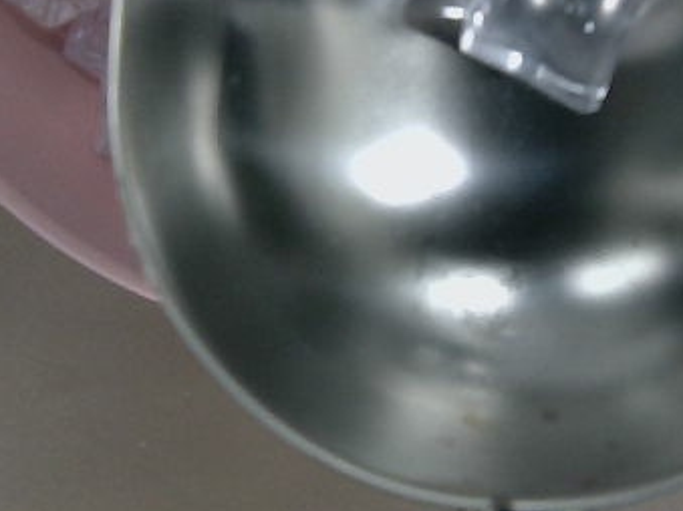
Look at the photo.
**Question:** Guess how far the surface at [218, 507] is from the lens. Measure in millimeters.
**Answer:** 286mm.

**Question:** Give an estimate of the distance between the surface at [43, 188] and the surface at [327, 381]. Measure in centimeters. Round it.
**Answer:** 7cm.

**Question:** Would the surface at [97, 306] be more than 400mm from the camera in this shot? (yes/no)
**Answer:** No.

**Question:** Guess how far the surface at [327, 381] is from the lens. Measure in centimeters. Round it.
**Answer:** 15cm.

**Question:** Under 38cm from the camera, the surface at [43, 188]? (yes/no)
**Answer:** Yes.

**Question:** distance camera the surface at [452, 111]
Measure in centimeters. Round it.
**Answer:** 19cm.

